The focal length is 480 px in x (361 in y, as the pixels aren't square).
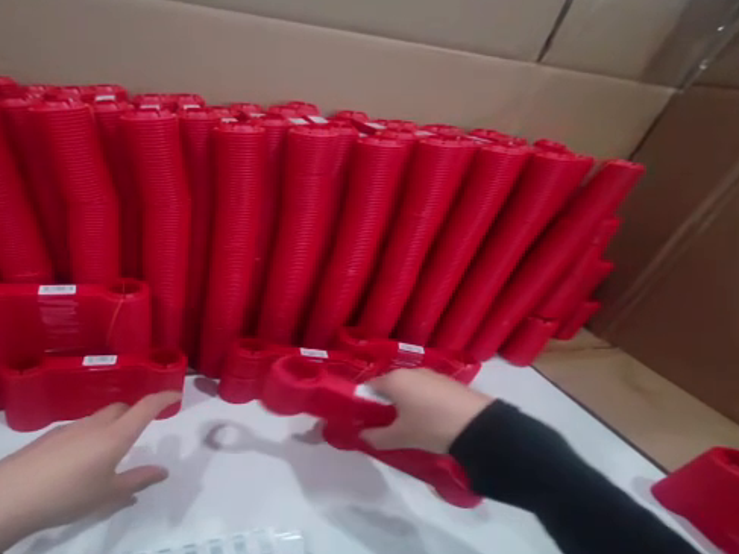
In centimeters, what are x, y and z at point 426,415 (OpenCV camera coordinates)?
(3.3, 11.5, 31.5)

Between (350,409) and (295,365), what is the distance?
6.1 centimetres

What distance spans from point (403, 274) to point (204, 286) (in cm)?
20.3

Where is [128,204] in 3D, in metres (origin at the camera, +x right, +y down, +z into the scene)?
(-0.194, -0.078, 0.359)

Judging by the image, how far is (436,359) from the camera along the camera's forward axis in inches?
20.17

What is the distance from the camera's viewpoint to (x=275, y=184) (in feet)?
1.32

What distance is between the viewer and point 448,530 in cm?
39.7

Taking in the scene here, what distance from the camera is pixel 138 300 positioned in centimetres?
36.5

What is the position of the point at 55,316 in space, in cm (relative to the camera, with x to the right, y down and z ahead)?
(-25.1, 4.3, 34.7)

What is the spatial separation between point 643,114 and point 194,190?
60.9 centimetres

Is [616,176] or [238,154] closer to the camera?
[238,154]

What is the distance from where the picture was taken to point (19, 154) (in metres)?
0.30

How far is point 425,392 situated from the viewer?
1.066 ft

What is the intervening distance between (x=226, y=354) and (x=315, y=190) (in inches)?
8.79

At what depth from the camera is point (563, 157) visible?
1.624 ft

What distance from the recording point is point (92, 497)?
9.57 inches

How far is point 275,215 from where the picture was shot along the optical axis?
0.42m

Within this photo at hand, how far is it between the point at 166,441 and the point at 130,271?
0.664 feet

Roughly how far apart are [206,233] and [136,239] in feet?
0.20
